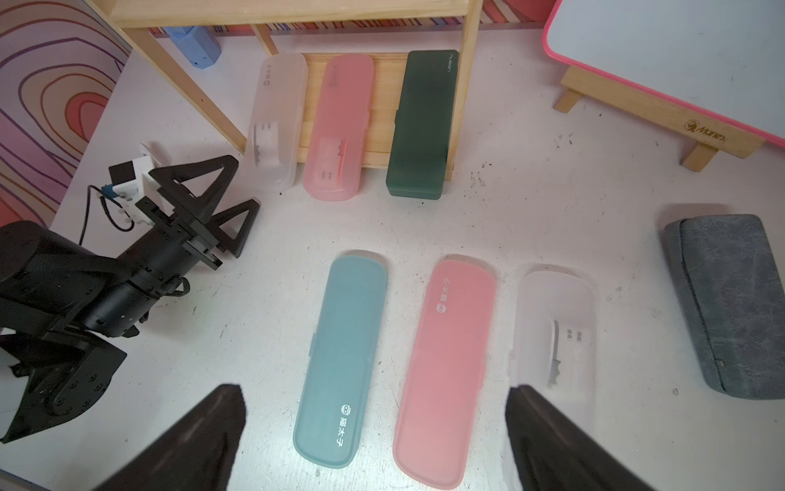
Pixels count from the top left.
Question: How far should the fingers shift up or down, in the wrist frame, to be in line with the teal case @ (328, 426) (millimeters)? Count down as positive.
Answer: +213

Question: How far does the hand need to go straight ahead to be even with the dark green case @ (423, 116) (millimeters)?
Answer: 321

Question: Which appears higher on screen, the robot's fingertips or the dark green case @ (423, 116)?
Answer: The dark green case @ (423, 116)

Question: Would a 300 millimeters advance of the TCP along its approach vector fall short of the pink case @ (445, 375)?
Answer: No

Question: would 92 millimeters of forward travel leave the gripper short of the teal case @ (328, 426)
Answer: Yes

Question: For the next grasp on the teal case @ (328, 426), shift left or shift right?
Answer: left

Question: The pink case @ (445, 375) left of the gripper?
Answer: No

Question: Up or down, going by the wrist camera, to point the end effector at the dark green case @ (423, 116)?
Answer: up

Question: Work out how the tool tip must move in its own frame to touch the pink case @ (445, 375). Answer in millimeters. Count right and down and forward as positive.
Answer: (+71, +163, +146)

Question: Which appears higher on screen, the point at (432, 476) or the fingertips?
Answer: The fingertips

